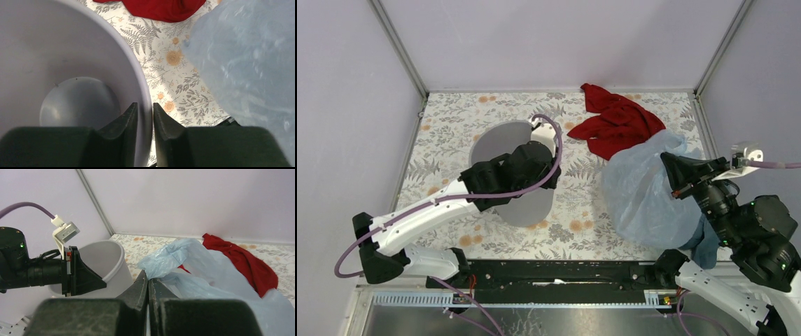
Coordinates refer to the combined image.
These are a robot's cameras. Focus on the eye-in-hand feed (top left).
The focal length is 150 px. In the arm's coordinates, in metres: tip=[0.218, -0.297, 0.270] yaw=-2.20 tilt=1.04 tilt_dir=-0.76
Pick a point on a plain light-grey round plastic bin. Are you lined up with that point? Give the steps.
Plain light-grey round plastic bin: at (52, 45)
Where the gripper would land if it went straight down: (145, 103)
Error right in the picture ≈ -0.116 m
Error up in the picture ≈ 0.079 m
Picture right, in the arm's axes = (cos(yaw), sin(yaw)) = (cos(-2.20), sin(-2.20)) = (-0.589, -0.808)
Picture up, in the arm's axes = (-sin(yaw), cos(yaw)) = (0.808, -0.589)
Move = error right × picture right + error up × picture up = -0.116 × (-0.589, -0.808) + 0.079 × (0.808, -0.589) = (0.132, 0.047) m
Goal = tip + move = (0.218, -0.297) + (0.132, 0.047) = (0.350, -0.250) m
Distance to move = √(0.132² + 0.047²) = 0.140 m
Lined up (within 0.02 m)? 0.140 ≥ 0.02, so no
